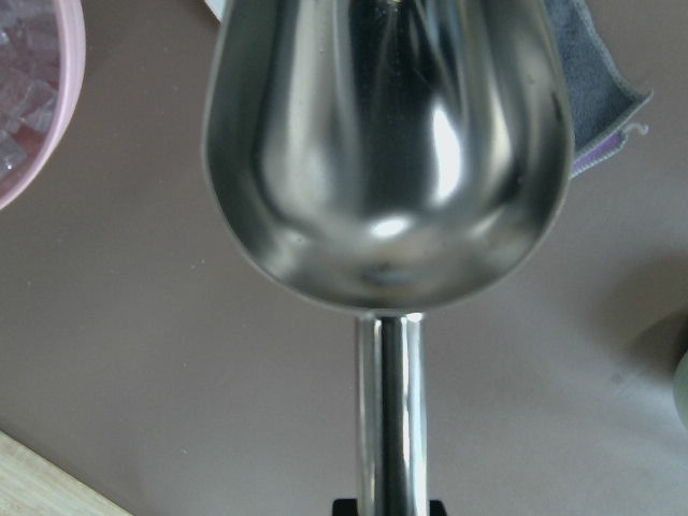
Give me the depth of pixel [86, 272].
349 mm
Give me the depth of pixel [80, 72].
233 mm
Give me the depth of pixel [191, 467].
437 mm
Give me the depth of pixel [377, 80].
114 mm
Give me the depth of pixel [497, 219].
126 mm
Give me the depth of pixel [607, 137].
327 mm
